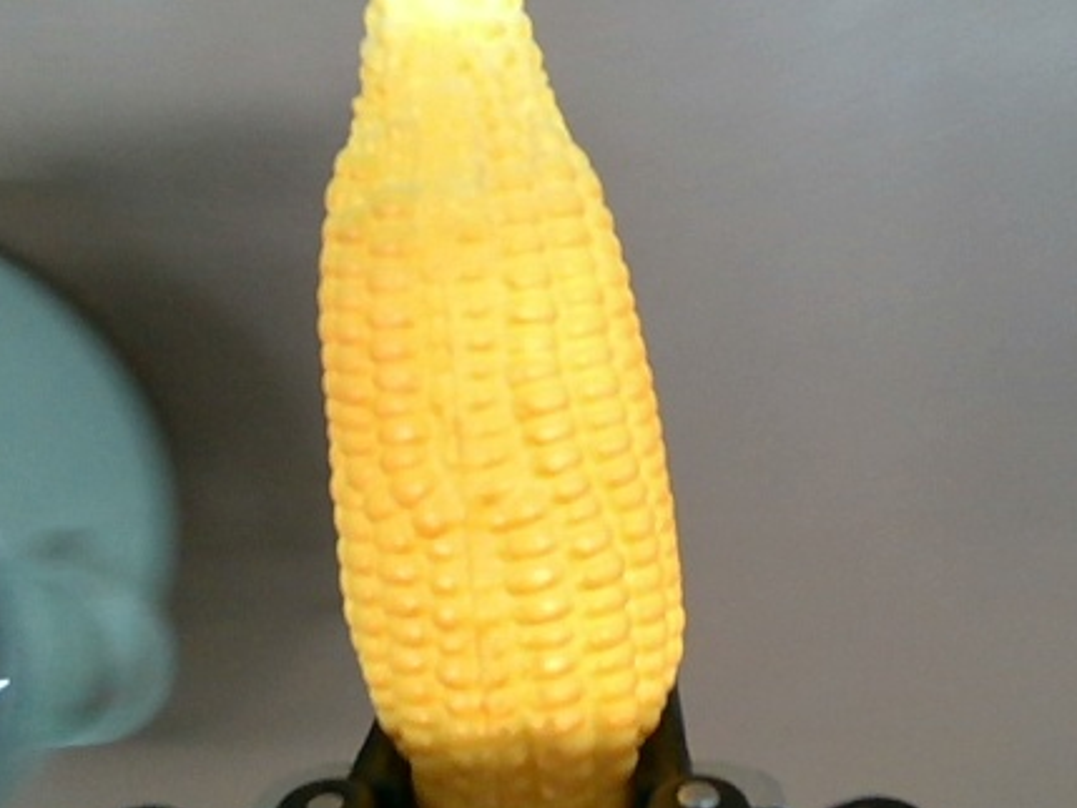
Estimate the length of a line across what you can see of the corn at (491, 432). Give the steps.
Actual span ≈ 4.2 cm
Edges: (330, 451), (657, 414)
Apparent span = √((657 − 330)² + (451 − 414)²) = 329 px
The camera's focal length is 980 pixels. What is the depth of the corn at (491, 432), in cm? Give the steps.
Depth = focal length × actual span ÷ apparent span = 980 × 4.2 ÷ 329 = 12.5 cm
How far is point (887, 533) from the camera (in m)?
0.45
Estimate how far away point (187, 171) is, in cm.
39.6
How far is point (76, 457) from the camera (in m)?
0.35
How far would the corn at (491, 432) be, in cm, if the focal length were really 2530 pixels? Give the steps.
Depth = focal length × actual span ÷ apparent span = 2530 × 4.2 ÷ 329 = 32.3 cm
